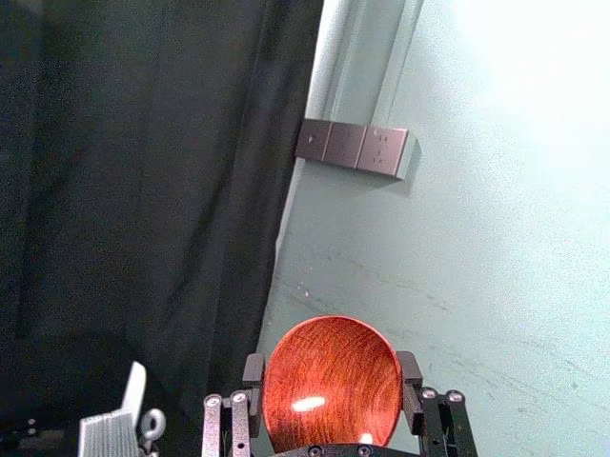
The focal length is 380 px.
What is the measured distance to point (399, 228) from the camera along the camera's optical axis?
0.712 metres

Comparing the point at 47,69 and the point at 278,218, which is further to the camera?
the point at 278,218

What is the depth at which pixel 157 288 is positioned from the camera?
0.823 metres

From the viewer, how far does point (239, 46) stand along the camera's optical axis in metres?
0.759

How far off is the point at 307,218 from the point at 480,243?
0.381m

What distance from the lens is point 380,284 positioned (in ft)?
2.398

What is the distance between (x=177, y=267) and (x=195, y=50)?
1.466 ft

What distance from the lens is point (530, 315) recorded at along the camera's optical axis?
1.845 feet

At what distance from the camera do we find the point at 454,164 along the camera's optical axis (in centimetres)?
65.0

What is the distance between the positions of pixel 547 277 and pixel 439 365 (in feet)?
0.746

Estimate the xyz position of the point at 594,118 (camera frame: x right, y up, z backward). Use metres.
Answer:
(0.409, 0.157, -0.524)

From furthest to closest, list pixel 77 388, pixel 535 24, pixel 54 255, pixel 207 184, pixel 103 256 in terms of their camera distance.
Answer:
pixel 207 184 → pixel 103 256 → pixel 54 255 → pixel 77 388 → pixel 535 24

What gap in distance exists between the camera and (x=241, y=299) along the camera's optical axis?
0.894m

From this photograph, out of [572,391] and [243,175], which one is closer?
[572,391]

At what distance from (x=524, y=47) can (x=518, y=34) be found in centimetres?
2.4

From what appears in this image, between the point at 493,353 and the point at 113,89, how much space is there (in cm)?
77.9

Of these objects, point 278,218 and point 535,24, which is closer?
point 535,24

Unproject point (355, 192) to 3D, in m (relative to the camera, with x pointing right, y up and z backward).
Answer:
(0.106, 0.076, -0.784)

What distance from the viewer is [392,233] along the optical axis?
0.722 meters

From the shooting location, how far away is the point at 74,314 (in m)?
0.738

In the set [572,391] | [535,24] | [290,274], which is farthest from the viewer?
[290,274]

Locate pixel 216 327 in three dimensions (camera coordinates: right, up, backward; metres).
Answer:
(-0.212, -0.239, -0.909)

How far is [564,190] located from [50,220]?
84.0cm
